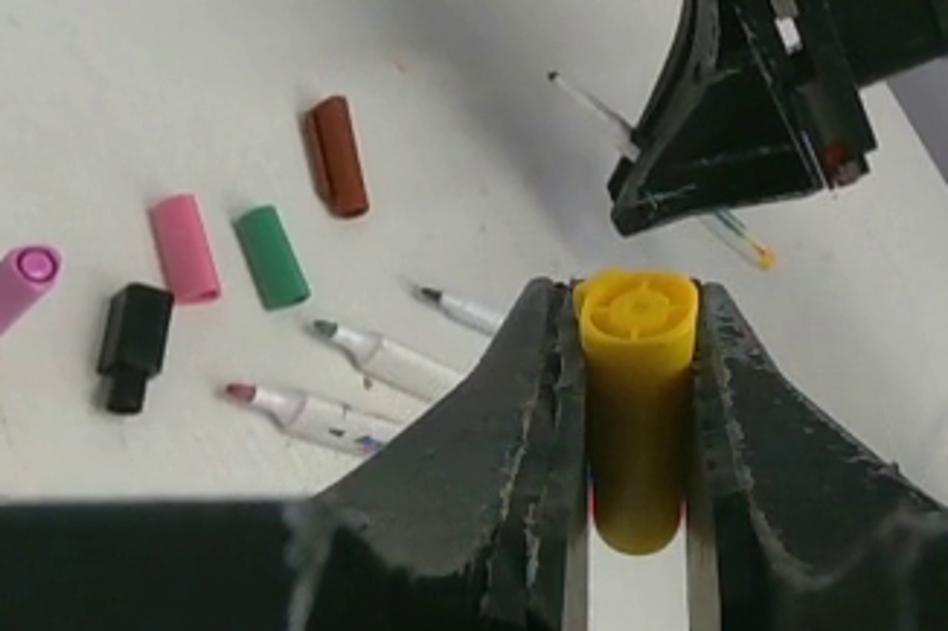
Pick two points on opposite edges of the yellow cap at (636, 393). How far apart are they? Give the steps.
Physical size ≈ 3.1 cm
Edges: (636, 274), (636, 553)
Size in pixels = 553 - 274 = 279 px
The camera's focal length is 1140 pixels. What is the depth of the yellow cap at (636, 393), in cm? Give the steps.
Depth = focal length * physical size / size in pixels = 1140 * 3.1 / 279 = 12.7 cm
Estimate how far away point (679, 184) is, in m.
0.43
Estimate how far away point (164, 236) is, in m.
0.32
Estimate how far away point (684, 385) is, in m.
0.11
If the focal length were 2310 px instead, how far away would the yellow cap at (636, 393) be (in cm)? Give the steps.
Depth = focal length * physical size / size in pixels = 2310 * 3.1 / 279 = 25.7 cm
